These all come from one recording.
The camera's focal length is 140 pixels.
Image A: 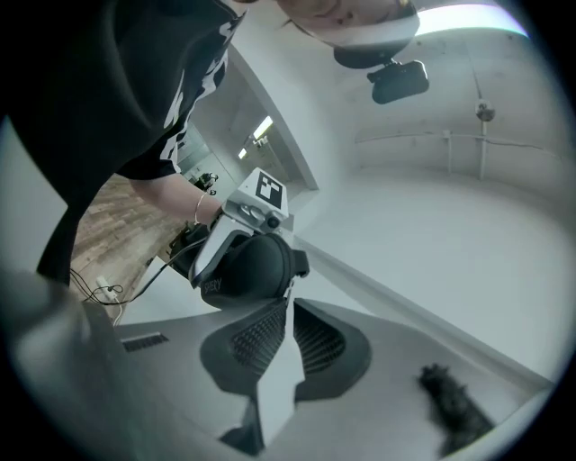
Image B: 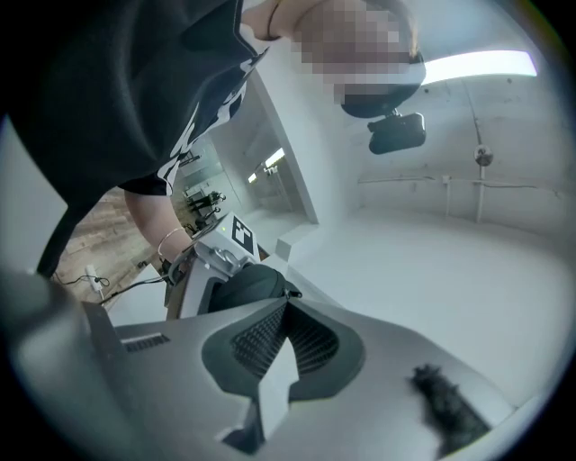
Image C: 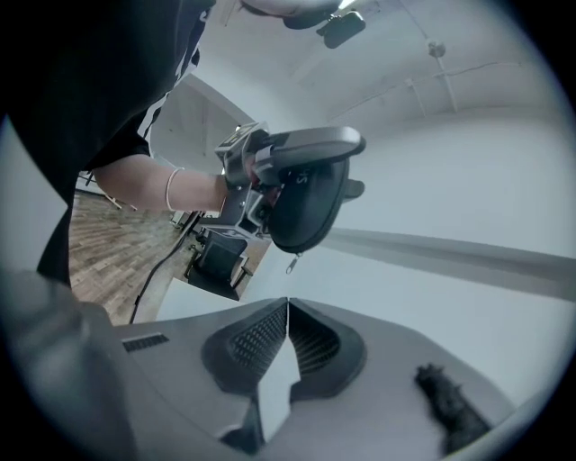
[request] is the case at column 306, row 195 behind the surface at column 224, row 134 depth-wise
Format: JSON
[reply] {"answer": false}
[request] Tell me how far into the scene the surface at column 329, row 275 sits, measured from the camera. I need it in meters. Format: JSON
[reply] {"answer_m": 1.16}
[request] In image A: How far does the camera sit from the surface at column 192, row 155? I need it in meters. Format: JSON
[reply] {"answer_m": 6.20}
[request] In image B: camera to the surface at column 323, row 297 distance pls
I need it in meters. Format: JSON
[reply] {"answer_m": 1.10}
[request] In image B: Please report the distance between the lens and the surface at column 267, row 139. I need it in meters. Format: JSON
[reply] {"answer_m": 3.99}
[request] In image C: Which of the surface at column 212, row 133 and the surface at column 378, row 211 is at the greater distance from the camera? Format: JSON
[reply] {"answer": "surface at column 212, row 133"}
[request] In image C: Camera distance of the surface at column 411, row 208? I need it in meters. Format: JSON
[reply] {"answer_m": 0.74}
